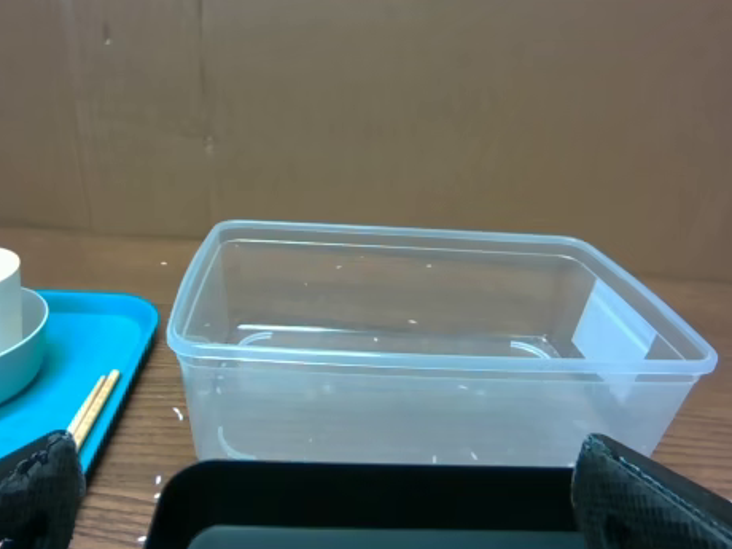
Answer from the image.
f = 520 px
- viewer distance to point x=712, y=228: 25 inches
- point x=221, y=242 observed depth: 16 inches
- point x=276, y=389 vs point x=69, y=279 closest: point x=276, y=389
- point x=648, y=66 depth from viewpoint: 22 inches
- closer one (point x=411, y=42, point x=420, y=223): point x=411, y=42
- point x=420, y=223 → point x=221, y=242 length: 11 inches
